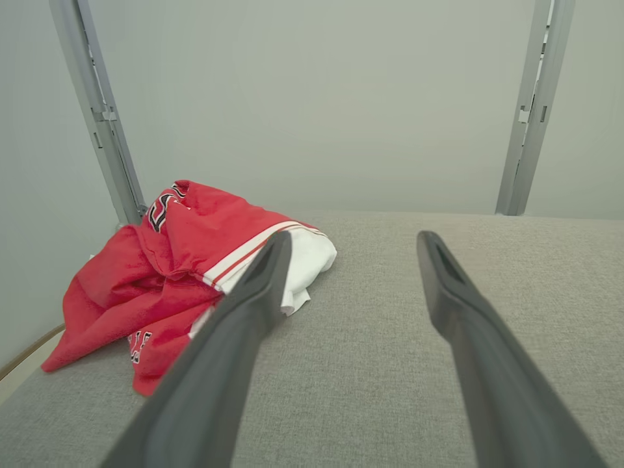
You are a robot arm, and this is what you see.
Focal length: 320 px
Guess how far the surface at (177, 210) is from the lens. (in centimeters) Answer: roughly 32 centimeters
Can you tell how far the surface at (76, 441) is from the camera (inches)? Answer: roughly 9 inches
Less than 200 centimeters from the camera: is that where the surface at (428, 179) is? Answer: yes
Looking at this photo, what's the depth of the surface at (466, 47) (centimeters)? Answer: roughly 61 centimeters
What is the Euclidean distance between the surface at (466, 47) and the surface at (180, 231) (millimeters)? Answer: roughly 658 millimeters
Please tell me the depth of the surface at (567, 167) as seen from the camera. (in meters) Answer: roughly 0.68 meters
